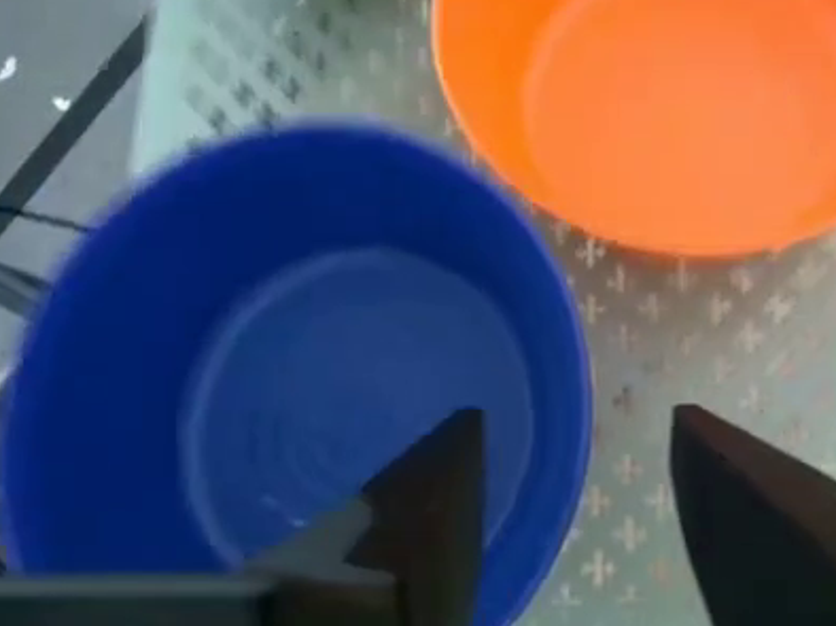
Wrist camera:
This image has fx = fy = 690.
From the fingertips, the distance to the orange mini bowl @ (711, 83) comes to 12.5 centimetres.
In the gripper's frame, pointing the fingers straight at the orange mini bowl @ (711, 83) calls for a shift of 4.2 centimetres to the right and 5.3 centimetres up.
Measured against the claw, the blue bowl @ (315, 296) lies left.
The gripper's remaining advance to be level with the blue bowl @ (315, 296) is 7.2 centimetres.
